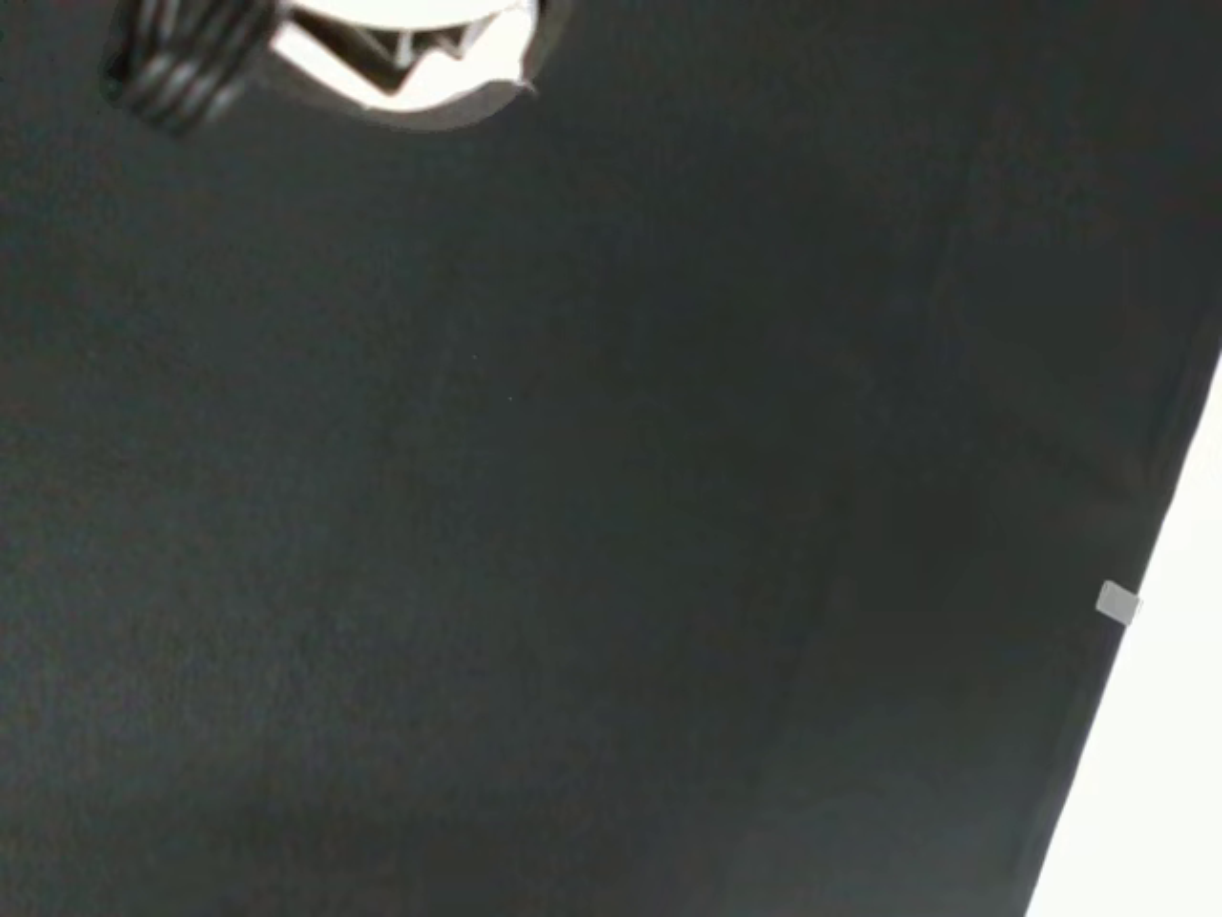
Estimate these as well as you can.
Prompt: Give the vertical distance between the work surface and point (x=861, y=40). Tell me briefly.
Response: It's 0.000 m up.

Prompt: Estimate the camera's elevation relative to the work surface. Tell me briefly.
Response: The camera is at 0.327 m.

